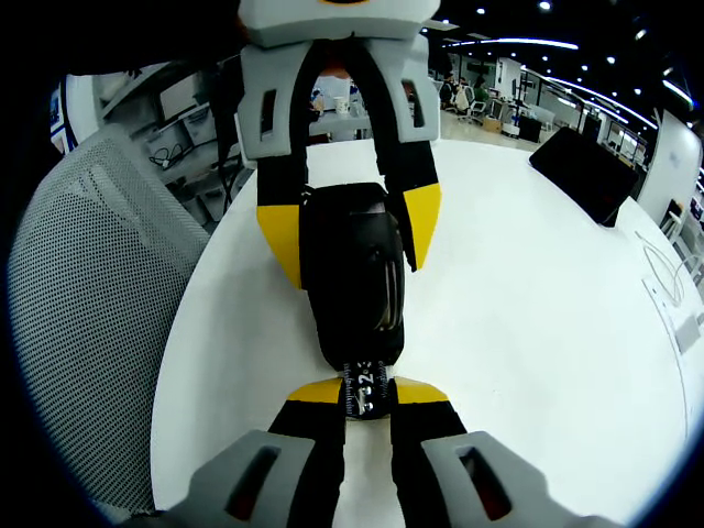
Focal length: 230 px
Is the case located at (353,275) at less than 4 cm from the camera? True or false?
Answer:
false
what is distance of point (224,237) to the camera
Tell me briefly.
Answer:
Roughly 23.0 cm.
How far off is point (186,235) from whoever took this picture? Tell me briefly.
Answer:
About 21.0 cm from the camera.
Give the depth of point (256,138) relative to the camera. Tell me briefly.
Answer:
Approximately 8.5 cm.
